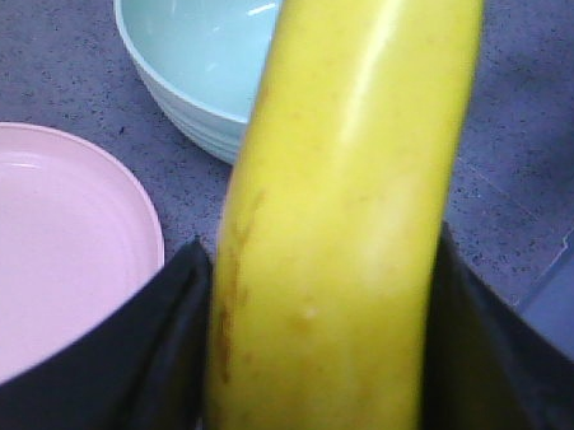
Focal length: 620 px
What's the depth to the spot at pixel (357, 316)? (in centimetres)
9.8 cm

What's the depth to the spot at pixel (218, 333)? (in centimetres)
10.6 cm

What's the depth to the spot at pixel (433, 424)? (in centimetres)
10.9 cm

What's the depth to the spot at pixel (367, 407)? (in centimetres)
10.1 cm

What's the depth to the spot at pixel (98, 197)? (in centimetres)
36.3 cm

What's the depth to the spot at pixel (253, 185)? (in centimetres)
10.3 cm

